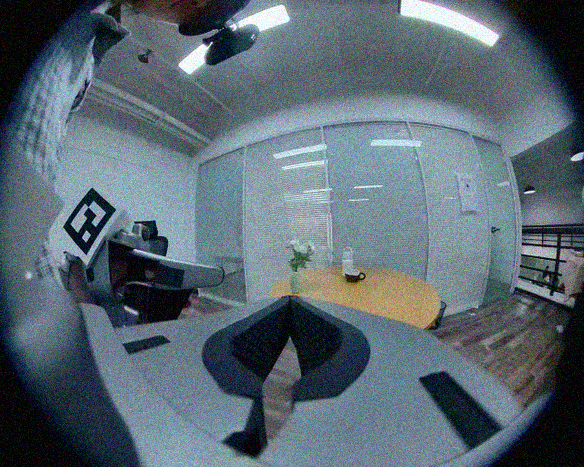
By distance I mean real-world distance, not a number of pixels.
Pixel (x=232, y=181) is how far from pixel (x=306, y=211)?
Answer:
1.18 m
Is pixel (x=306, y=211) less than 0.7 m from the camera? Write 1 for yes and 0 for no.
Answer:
0
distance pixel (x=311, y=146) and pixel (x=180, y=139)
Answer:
2.49 m
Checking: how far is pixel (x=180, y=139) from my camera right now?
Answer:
1.87 m
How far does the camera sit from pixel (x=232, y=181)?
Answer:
1.83 m
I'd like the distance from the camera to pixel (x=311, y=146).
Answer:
1.49 m
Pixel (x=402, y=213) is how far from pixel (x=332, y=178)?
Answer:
0.83 m
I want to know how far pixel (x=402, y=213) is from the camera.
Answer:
1.18 m
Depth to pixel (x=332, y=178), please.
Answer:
1.41 m
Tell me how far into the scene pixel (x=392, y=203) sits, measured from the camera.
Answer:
1.22 m
